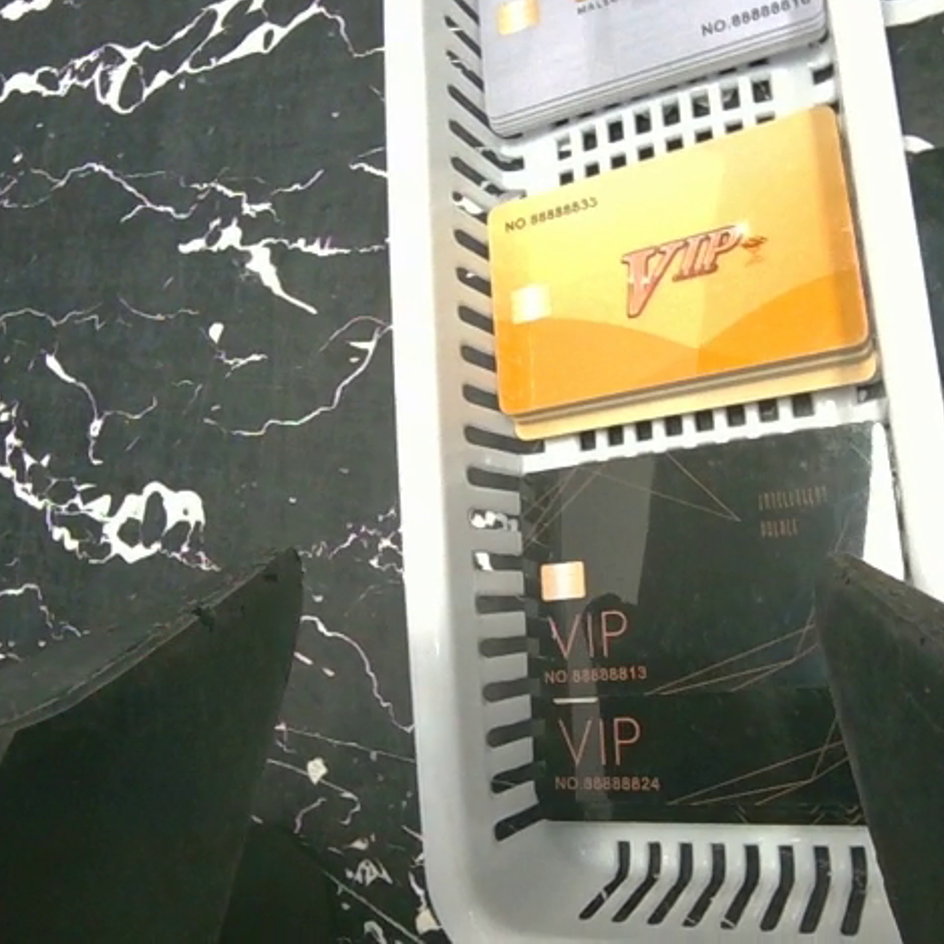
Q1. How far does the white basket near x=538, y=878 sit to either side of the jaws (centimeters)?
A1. left: 0.4cm

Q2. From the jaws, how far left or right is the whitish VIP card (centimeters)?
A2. right: 0.9cm

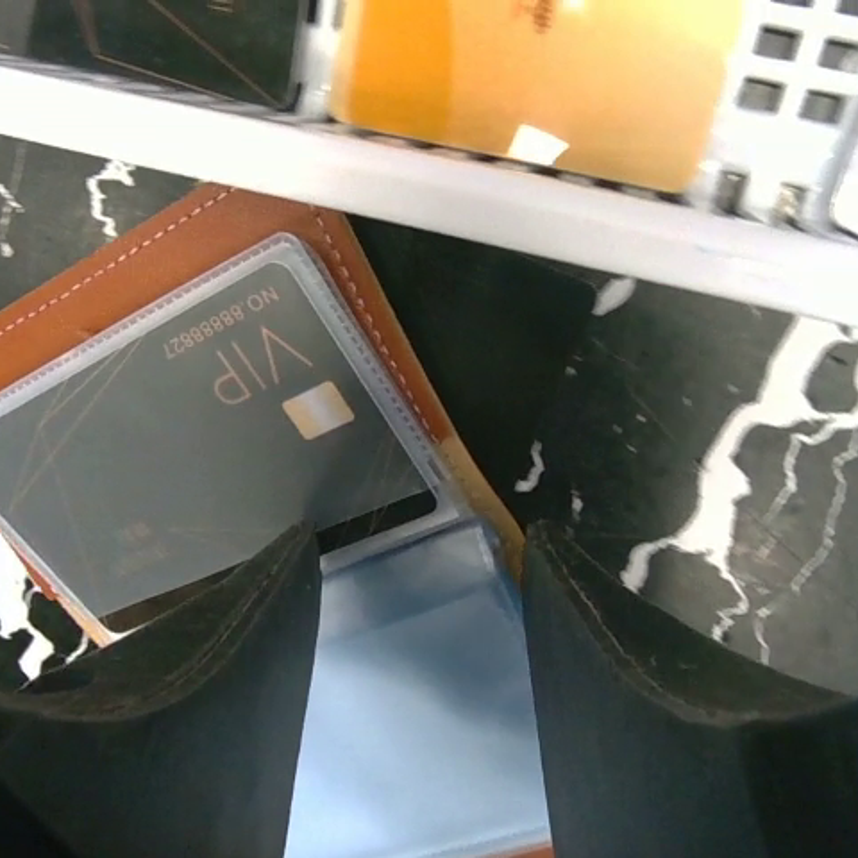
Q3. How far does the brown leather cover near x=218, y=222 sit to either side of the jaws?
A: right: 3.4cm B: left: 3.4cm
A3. B

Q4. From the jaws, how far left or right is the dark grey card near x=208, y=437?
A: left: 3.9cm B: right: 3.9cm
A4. A

